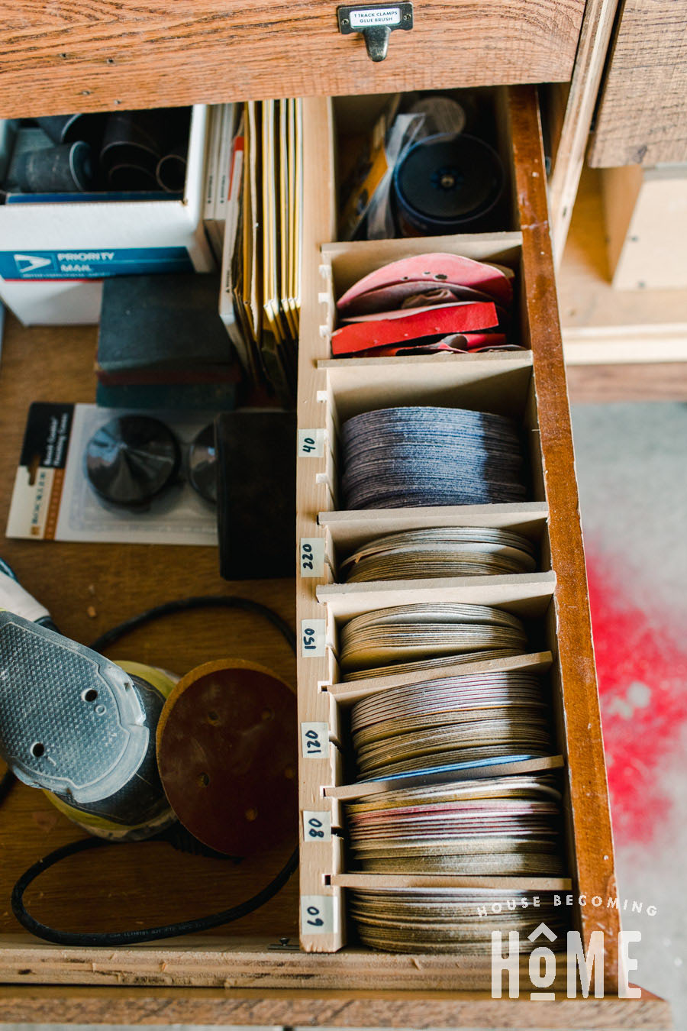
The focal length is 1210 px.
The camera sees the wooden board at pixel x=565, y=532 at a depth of 74.6 cm.
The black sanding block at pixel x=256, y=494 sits 88.4 cm from the camera.
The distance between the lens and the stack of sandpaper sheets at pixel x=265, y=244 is 84.5 cm.
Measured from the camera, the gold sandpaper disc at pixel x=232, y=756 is 77.8 cm away.
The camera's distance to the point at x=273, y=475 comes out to 88.8 cm.
